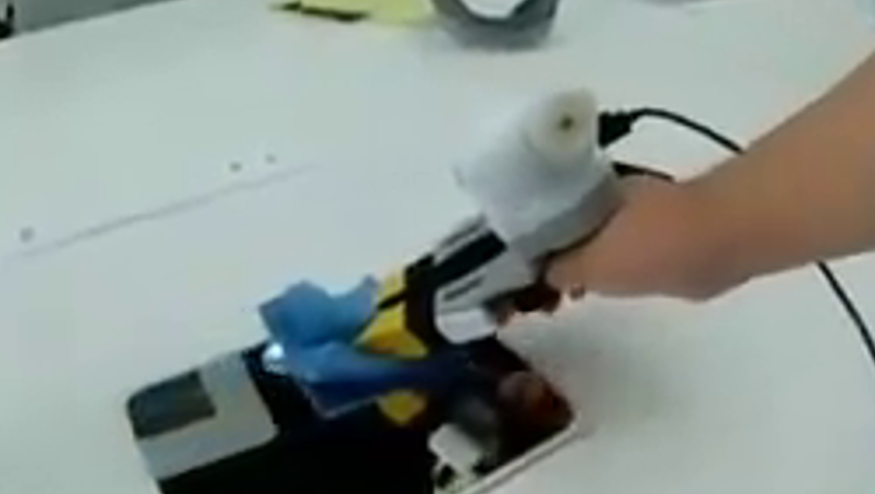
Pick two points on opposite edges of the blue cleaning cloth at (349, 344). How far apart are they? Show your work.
Real span ≈ 8.8 cm
Opposite edges: (292, 287), (394, 389)
Apparent span = sqrt((394 - 292)^2 + (389 - 287)^2) = 144 px
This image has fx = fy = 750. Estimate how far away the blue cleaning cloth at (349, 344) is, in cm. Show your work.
Distance = focal length * real span / apparent span = 750 * 8.8 / 144 = 45.8 cm
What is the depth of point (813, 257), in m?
0.305
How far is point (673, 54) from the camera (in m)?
0.944
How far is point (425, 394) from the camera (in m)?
0.435
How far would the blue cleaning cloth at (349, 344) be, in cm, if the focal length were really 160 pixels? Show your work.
Distance = focal length * real span / apparent span = 160 * 8.8 / 144 = 9.8 cm
